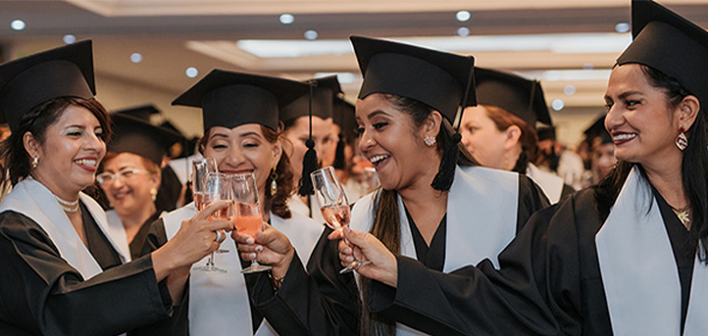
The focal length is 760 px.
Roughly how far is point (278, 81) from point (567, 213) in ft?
4.92

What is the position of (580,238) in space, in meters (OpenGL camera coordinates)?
(0.88, -0.27, -2.94)

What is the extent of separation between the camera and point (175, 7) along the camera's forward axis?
8.05 m

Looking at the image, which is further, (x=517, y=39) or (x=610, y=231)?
(x=517, y=39)

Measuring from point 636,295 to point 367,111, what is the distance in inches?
51.5

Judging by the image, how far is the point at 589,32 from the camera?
28.2ft

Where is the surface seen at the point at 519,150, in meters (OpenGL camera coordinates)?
(1.19, 0.13, -5.46)

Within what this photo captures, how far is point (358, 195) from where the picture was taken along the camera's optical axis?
6762 mm

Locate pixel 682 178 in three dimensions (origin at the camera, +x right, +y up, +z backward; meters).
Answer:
(1.25, -0.04, -2.88)

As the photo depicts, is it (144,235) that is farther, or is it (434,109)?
(144,235)

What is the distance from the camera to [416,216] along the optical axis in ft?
11.2

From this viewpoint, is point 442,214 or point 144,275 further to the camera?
point 442,214

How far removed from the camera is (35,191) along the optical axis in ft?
10.6

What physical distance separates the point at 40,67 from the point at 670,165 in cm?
268

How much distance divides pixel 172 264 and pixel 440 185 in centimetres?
117

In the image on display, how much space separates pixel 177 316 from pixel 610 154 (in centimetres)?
684

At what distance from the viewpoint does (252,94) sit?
366 centimetres

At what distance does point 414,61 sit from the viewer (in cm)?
331

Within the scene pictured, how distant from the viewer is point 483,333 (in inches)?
114

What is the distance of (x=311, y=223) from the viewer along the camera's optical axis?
3646 mm

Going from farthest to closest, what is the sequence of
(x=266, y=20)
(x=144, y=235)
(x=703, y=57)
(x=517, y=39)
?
(x=517, y=39) > (x=266, y=20) > (x=144, y=235) > (x=703, y=57)

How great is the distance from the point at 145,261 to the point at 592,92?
1698 cm

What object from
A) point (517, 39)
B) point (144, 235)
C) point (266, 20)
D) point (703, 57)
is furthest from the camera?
point (517, 39)
